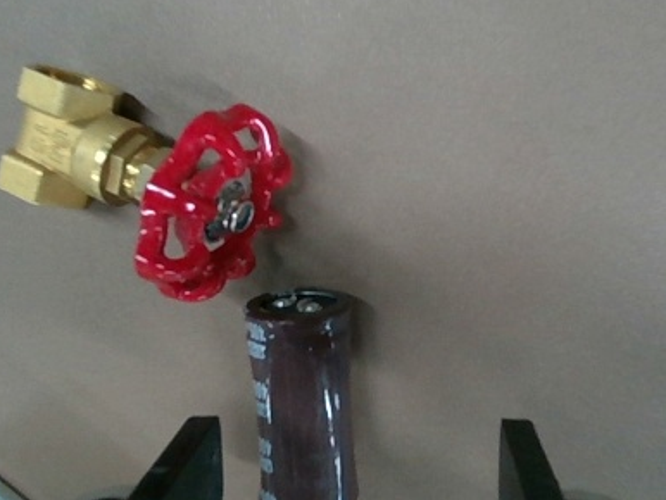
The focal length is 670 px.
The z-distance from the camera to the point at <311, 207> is 198 mm.
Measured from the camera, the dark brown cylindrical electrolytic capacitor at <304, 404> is 182 mm away.
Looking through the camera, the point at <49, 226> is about 211 mm away.
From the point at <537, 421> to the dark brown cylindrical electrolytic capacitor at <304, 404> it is 75 mm.
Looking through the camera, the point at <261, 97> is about 192 mm away.
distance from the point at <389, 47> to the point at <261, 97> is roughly 39 mm
